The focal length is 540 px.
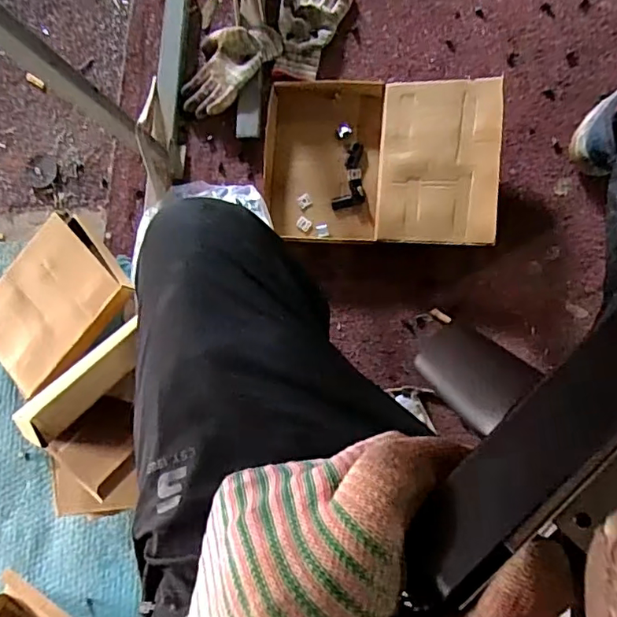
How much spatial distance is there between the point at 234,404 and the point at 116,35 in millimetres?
903

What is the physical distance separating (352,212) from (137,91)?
0.446 metres

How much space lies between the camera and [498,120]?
796mm

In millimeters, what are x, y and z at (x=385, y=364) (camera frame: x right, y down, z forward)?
(123, 90, 875)

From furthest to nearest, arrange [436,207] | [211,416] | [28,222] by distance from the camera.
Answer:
[28,222], [436,207], [211,416]

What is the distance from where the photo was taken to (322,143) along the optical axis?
91.1 cm

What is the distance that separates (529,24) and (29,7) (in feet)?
2.974

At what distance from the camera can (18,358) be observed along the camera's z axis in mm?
898

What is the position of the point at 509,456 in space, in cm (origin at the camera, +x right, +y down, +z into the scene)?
(5.3, 3.9, 14.4)

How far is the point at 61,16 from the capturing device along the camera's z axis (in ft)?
3.350

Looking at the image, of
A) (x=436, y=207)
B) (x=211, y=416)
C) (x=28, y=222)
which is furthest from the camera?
(x=28, y=222)

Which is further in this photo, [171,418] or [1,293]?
[1,293]

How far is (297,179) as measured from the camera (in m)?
0.912

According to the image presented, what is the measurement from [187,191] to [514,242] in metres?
0.546

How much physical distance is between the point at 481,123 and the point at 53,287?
0.712 meters

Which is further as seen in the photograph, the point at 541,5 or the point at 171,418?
the point at 541,5

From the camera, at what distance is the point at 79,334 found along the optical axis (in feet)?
2.821

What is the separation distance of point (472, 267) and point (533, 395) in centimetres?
71.8

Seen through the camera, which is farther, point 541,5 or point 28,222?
point 28,222

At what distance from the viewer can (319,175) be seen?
908 mm

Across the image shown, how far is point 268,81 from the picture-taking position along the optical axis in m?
0.922

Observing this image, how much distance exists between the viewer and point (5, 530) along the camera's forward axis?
952mm

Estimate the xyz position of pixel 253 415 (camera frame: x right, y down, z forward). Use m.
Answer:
(-0.037, 0.072, 0.367)
